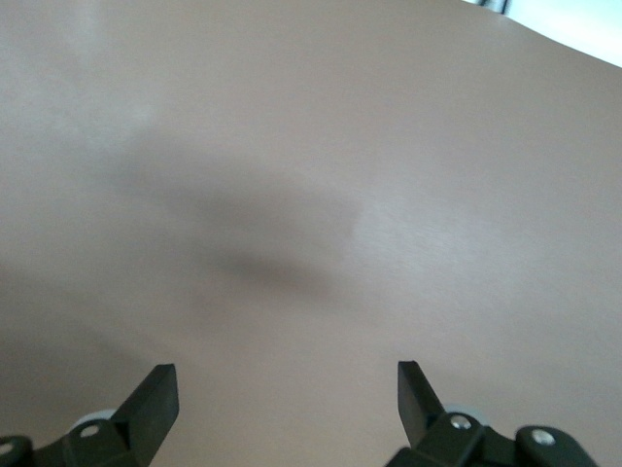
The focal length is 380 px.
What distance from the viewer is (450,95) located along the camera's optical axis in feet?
1.057

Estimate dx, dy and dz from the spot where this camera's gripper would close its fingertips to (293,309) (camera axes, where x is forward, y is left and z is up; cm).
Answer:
(16.5, 0.7, -0.6)

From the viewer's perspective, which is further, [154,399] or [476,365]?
[476,365]

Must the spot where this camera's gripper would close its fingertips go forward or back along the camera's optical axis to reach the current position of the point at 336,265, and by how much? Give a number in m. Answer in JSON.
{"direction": "forward", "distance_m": 0.163}

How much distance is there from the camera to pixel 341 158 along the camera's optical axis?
0.324 meters

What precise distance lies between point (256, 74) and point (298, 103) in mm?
45

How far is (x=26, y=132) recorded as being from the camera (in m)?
0.332

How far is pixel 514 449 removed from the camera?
0.101 metres

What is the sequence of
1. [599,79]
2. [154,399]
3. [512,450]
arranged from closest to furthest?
[512,450] < [154,399] < [599,79]

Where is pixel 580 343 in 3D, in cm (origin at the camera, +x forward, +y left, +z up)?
(32.1, -23.1, -9.4)

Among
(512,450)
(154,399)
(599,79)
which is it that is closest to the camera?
(512,450)

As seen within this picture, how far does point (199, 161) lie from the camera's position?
0.328 m

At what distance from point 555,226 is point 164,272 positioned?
343mm

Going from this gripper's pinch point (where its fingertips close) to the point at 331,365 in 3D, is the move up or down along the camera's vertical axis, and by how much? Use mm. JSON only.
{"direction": "down", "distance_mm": 54}

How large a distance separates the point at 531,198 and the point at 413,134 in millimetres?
116

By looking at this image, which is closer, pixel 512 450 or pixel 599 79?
pixel 512 450

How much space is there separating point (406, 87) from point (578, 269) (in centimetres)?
21.6

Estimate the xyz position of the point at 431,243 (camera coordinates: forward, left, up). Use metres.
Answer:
(0.324, -0.102, -0.007)

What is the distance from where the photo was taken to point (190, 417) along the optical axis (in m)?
0.335

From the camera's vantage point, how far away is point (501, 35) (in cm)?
31.9

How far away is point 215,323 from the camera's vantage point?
0.332 m

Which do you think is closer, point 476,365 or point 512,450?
point 512,450

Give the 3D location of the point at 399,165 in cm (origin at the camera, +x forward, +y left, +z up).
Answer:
(32.4, -7.4, 5.9)

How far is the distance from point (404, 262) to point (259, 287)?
0.421 feet

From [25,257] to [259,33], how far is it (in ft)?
0.945

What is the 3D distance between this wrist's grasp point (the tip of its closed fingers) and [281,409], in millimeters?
194

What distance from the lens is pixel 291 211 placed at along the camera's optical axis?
12.85 inches
